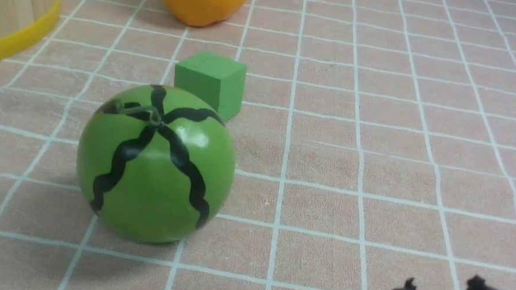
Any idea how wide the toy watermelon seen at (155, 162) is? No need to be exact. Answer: 3 in.
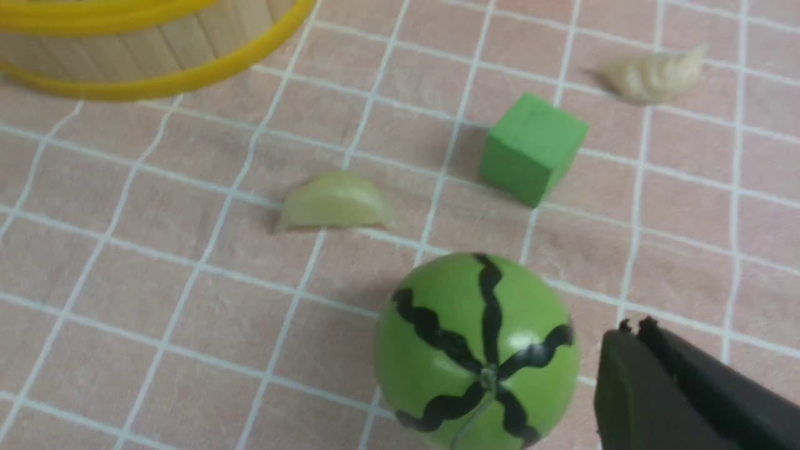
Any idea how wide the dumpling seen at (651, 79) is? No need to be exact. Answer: 1 in.
